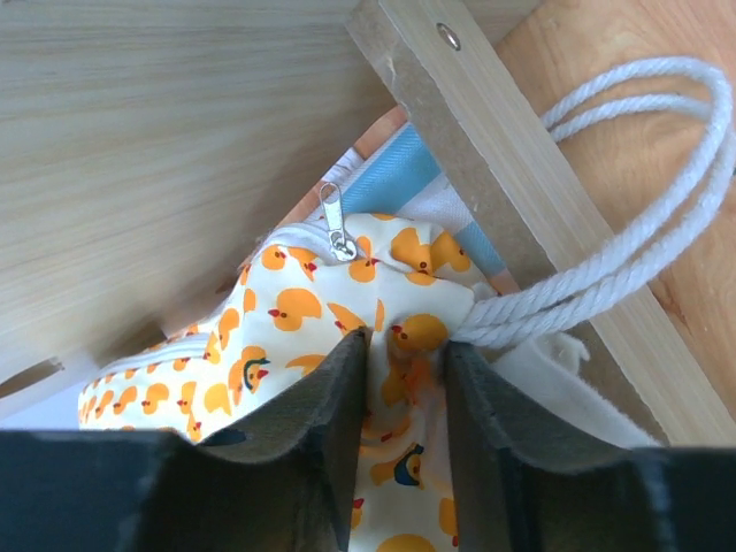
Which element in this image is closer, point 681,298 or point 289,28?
point 289,28

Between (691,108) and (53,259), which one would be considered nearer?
(53,259)

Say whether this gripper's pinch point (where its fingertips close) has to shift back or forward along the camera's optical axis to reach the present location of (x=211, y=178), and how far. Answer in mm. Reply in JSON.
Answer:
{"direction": "forward", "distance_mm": 31}

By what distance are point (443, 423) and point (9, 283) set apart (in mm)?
140

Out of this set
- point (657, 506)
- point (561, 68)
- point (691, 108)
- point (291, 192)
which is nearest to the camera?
point (657, 506)

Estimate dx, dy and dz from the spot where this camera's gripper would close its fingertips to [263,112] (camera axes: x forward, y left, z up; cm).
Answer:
(0.8, 4.4, 6.9)

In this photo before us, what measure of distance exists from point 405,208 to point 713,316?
15.5 centimetres

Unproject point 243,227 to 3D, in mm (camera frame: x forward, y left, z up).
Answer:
(260, 63, 25)

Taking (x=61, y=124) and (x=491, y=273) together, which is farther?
(x=491, y=273)

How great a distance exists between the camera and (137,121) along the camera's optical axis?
122mm

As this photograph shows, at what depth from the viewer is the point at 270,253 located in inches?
6.56

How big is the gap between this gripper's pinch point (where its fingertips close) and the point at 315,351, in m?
0.03

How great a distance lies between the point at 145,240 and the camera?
0.649 ft

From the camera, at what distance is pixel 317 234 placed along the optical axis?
16.1 centimetres

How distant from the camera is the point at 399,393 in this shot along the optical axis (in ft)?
0.44

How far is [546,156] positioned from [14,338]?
0.22 m

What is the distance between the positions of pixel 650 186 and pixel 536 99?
0.07m

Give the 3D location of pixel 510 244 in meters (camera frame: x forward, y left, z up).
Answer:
(0.128, -0.037, 0.008)

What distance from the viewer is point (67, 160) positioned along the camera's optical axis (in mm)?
121

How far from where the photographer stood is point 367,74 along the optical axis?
17.5 cm

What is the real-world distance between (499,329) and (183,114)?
0.10m

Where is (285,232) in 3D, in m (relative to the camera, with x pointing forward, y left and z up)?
(0.168, 0.027, 0.014)

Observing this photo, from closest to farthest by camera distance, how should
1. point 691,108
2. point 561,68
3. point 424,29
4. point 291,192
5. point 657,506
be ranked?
1. point 657,506
2. point 424,29
3. point 691,108
4. point 561,68
5. point 291,192

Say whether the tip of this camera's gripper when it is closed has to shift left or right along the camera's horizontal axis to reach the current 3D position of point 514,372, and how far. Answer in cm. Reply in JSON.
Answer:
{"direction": "right", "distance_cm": 2.6}

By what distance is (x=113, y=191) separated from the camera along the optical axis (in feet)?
0.48

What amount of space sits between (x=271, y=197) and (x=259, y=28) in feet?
0.44

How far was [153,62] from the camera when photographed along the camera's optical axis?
106 mm
